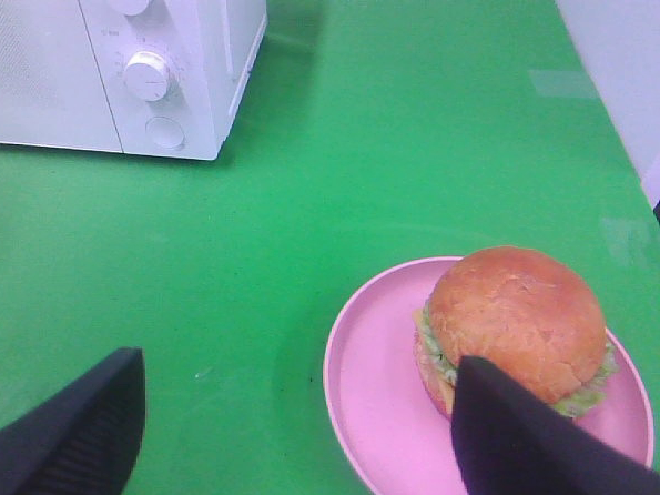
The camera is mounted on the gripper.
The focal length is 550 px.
(1) Need depth of the burger near (x=515, y=317) from the camera. Answer in cm. Number only.
Solution: 30.5
(2) Need depth of the round pink plate near (x=372, y=383) from the camera. Answer in cm. Number only.
Solution: 37.9
(3) How far do I need to slide sideways to line up with the burger near (x=515, y=317), in cm? Number only. Count left as positive.
Solution: -11.4
(4) Sideways adjustment for the round pink plate near (x=372, y=383), in cm? Number only. Use signs: + is left.
Solution: -4.5
